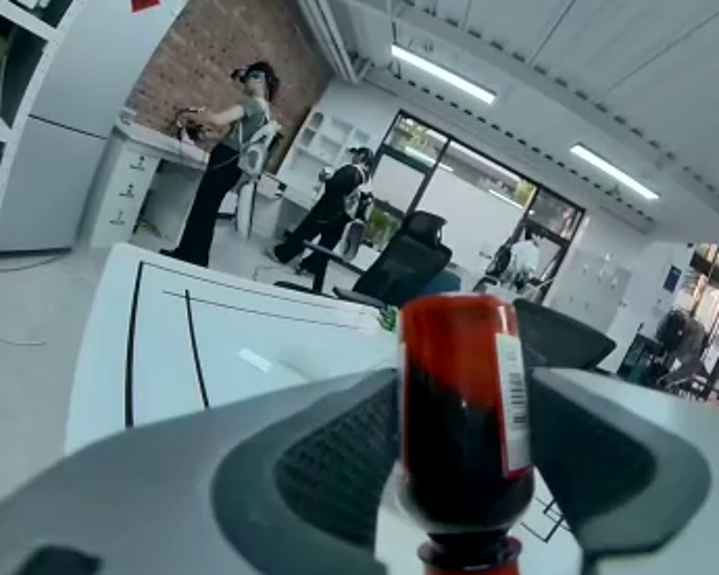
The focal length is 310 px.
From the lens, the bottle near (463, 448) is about 0.3 feet away.
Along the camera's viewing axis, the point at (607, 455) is 0.2 feet out.
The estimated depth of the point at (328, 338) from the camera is 1.9 feet.
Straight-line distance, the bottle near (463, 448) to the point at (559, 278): 15.3 feet.
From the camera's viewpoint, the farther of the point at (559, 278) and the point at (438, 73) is the point at (559, 278).
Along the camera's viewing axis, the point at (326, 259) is 5.8 feet out.
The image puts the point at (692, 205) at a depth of 7.4 feet.
